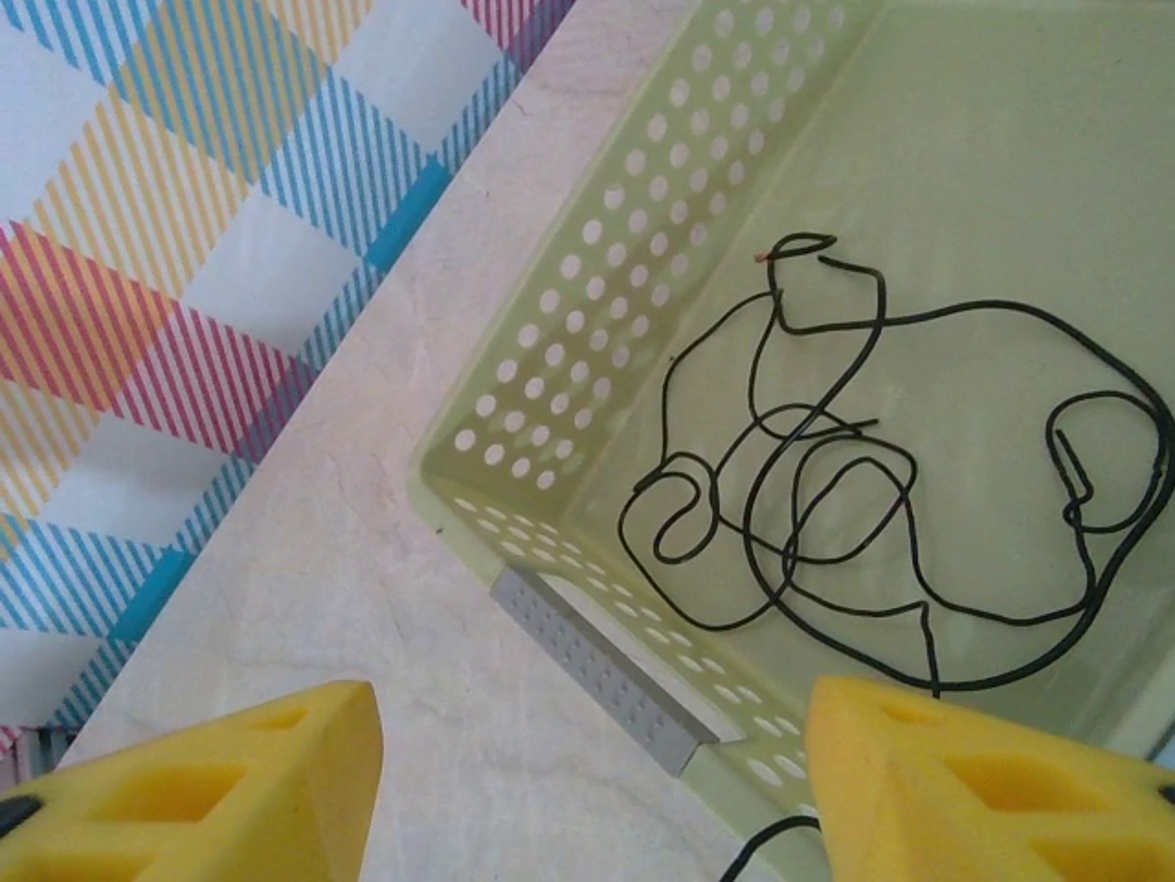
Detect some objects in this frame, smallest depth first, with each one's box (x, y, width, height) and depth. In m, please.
1. green plastic basket: [413, 0, 762, 832], 0.250 m
2. black wire: [617, 232, 558, 464], 0.264 m
3. checkered cloth: [0, 0, 573, 726], 0.434 m

